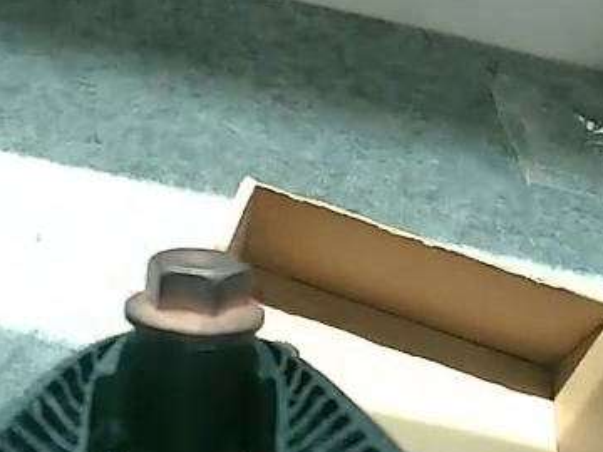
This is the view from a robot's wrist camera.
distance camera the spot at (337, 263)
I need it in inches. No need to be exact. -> 12
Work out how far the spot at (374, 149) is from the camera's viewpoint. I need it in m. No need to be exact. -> 0.39
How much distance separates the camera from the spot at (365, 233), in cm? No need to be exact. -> 29
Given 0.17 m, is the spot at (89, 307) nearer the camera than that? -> no
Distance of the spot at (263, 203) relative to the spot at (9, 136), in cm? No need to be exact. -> 13
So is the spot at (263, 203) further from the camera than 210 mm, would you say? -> yes
